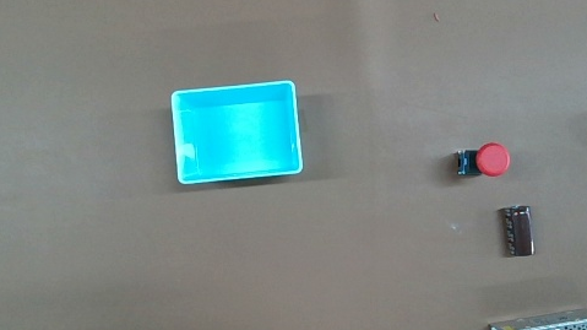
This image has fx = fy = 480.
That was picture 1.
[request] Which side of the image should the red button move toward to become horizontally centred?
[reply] Left
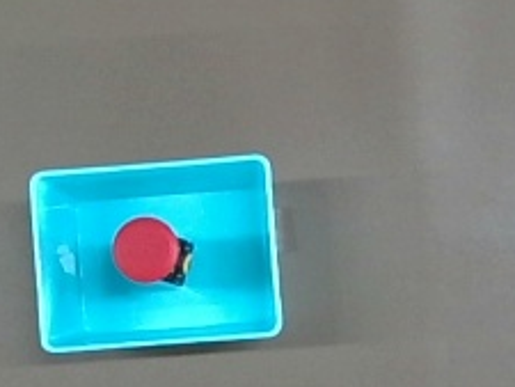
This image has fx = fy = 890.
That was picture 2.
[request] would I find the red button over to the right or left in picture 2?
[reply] Left
